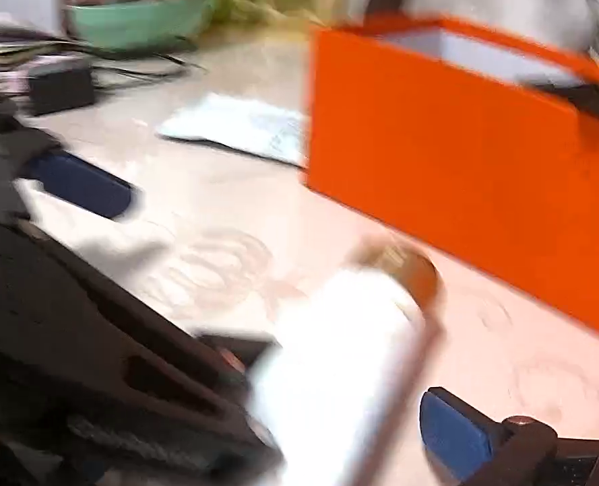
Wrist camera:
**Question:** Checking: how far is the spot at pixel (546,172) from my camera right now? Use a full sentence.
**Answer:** The z-distance from the camera to the spot at pixel (546,172) is 180 millimeters.

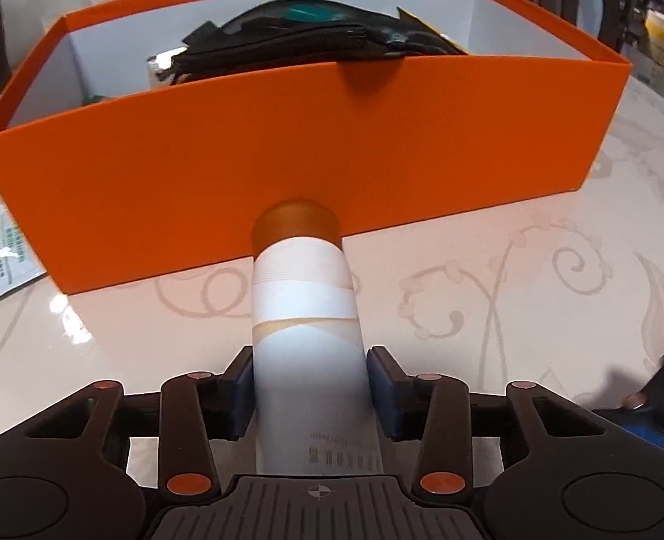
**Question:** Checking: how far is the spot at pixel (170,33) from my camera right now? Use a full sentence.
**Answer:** The z-distance from the camera to the spot at pixel (170,33) is 247 millimeters.

